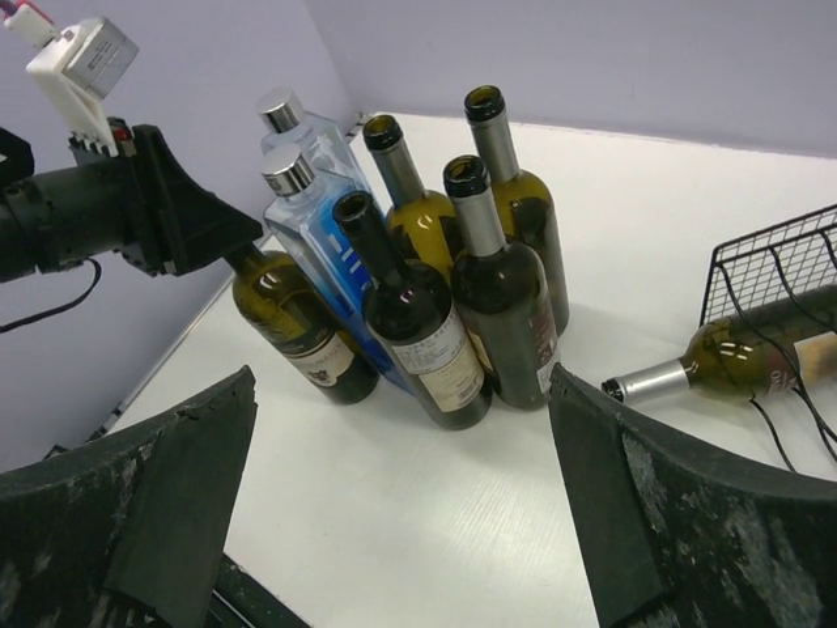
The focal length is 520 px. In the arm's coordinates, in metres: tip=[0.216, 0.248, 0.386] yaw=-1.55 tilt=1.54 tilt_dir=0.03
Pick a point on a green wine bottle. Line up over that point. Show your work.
Green wine bottle: at (727, 363)
Going straight down, the gripper lands at: (549, 599)
Gap right in the picture ≈ 0.181 m
Gap up in the picture ≈ 0.153 m
Picture right, in the arm's axes = (cos(yaw), sin(yaw)) = (cos(-1.55), sin(-1.55)) = (0.021, -1.000)
Picture up, in the arm's axes = (-sin(yaw), cos(yaw)) = (1.000, 0.021)
Move = gap right × picture right + gap up × picture up = 0.181 × (0.021, -1.000) + 0.153 × (1.000, 0.021) = (0.157, -0.178) m
New position = tip + move = (0.216, 0.248) + (0.157, -0.178) = (0.373, 0.070) m
Distance to move = √(0.157² + (-0.178)²) = 0.237 m
Lined up to begin with (within 0.02 m)? 0.237 ≥ 0.02, so no
